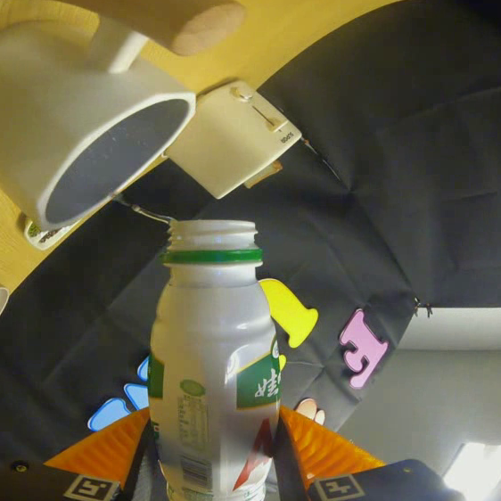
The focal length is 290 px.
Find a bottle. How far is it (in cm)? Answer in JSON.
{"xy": [214, 360], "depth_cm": 9.3}
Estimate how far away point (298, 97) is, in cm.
79.3
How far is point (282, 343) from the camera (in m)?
0.947
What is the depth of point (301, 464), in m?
0.083
